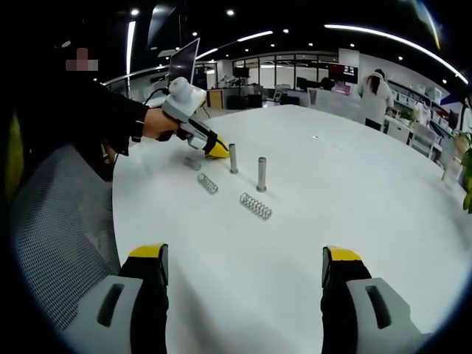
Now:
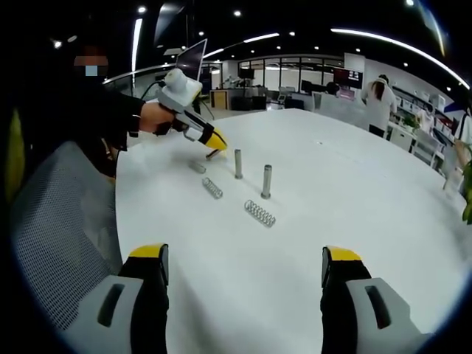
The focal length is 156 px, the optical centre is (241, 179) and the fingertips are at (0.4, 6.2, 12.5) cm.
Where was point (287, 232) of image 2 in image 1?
[284, 226]
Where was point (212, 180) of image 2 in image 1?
[208, 175]
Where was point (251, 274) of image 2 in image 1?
[248, 269]
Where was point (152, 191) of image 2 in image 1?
[150, 190]
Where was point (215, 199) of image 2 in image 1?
[210, 194]
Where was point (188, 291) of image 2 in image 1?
[187, 289]
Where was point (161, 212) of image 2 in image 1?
[158, 210]
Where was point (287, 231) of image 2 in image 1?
[284, 225]
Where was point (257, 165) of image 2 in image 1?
[251, 159]
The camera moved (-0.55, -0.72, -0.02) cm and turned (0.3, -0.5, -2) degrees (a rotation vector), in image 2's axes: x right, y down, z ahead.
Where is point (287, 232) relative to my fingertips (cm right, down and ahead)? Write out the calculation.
In image 1: (284, 226)
Lens distortion: small
With the camera's turn undone = (284, 226) rotated by (-0.3, 0.5, 2) degrees = (284, 229)
Parallax in x = 284 − 287 = -3 px, too small to triangulate
Depth ≈ 20.0 cm
Right of the camera ≈ 6.3 cm
Down from the camera ≈ 7.3 cm
Offset = (right, down, depth) − fingertips = (6.3, 7.3, 20.0) − (0.4, 6.2, 12.5) = (5.9, 1.1, 7.5) cm
Would the fingertips close on that exact spot? no
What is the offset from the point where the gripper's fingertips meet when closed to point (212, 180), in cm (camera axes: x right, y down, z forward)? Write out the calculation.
In image 1: (208, 175)
Lens distortion: small
With the camera's turn undone = (208, 175) rotated by (-0.3, 0.5, 2) degrees = (210, 175)
Parallax in y = 175 − 180 = -5 px, too small to triangulate
Depth ≈ 30.7 cm
Right of the camera = (x − centre x) × depth ÷ focal length = (212 − 241) × 30.7 ÷ 156 = -5.7 cm
Down from the camera = (y − centre y) × depth ÷ focal length = (180 − 179) × 30.7 ÷ 156 = 0.2 cm
Offset = (right, down, depth) − fingertips = (-5.7, 0.2, 30.7) − (0.4, 6.2, 12.5) = (-6.1, -6.0, 18.2) cm
Would the fingertips close on that exact spot? no
